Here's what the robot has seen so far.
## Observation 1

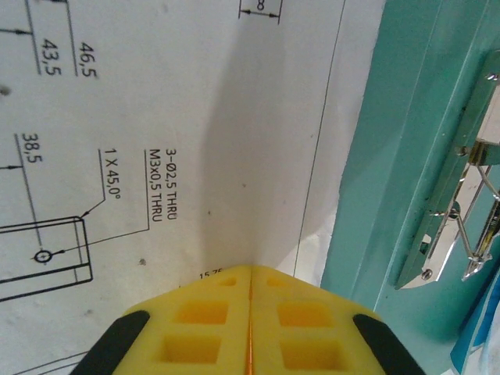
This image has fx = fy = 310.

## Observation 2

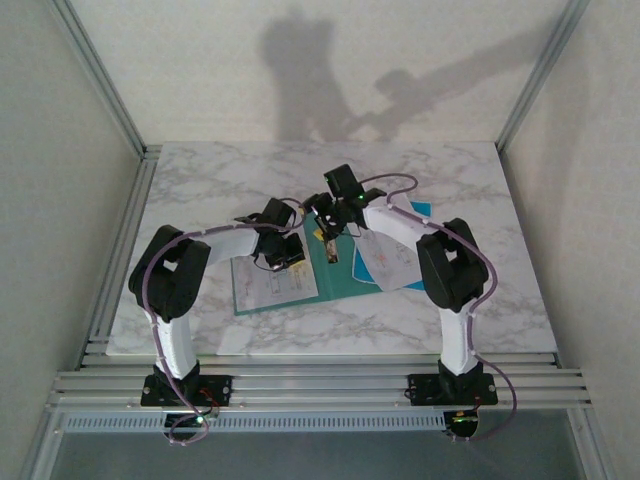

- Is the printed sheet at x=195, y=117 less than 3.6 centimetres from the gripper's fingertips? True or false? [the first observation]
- False
